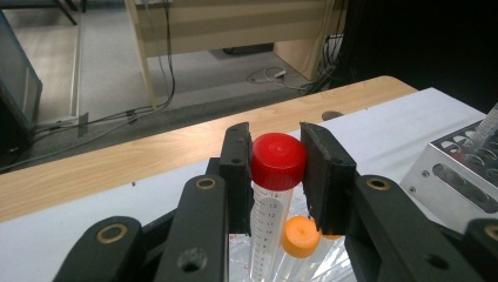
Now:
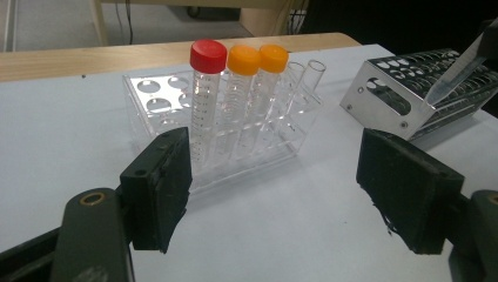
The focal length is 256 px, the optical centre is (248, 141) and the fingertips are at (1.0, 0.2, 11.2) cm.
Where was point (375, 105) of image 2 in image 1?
[447, 193]
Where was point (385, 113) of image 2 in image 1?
[463, 205]
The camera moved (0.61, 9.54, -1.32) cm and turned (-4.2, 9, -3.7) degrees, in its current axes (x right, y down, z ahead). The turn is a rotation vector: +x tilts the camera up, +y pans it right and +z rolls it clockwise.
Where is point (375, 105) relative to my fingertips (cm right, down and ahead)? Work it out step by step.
Same point in image 1: (447, 193)
Lens distortion: small
Corrected for the turn = (447, 193) rotated by (4.2, -9, 3.7) degrees = (384, 180)
Shift in y = 180 - 105 = 75 px
Pixels from centre = 180 - 141 = 39 px
Depth = (focal length * move down - pixels from centre * move ahead) / shift = (256 * 9.54 - 39 * (-1.32)) / 75 = (2442.24 - (-51.48)) / 75 = 2493.72 / 75 = 33.2 cm
Right of the camera = (x - centre x) * depth / focal length = (375 - 248) * 33.2 / 256 = 16.5 cm
Down from the camera = (y - centre y) * depth / focal length = (105 - 141) * 33.2 / 256 = -4.7 cm
Offset = (right, down, depth) - fingertips = (16.5, -4.7, 33.2) - (1.0, 0.2, 11.2) = (15.5, -4.9, 22.0) cm
If I closed now, would that point be between the fingertips? no
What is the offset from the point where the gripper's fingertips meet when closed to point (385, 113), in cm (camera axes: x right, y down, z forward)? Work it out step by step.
Same point in image 1: (463, 205)
Lens distortion: small
Corrected for the turn = (463, 205) rotated by (4.2, -9, 3.7) degrees = (396, 191)
Shift in y = 191 - 113 = 78 px
Pixels from centre = 191 - 141 = 50 px
Depth = (focal length * move down - pixels from centre * move ahead) / shift = (256 * 9.54 - 50 * (-1.32)) / 78 = (2442.24 - (-66)) / 78 = 2508.24 / 78 = 32.2 cm
Right of the camera ~ 17.4 cm
Down from the camera ~ -3.5 cm
Offset = (right, down, depth) - fingertips = (17.4, -3.5, 32.2) - (1.0, 0.2, 11.2) = (16.4, -3.7, 21.0) cm
If I closed now, would that point be between the fingertips? no
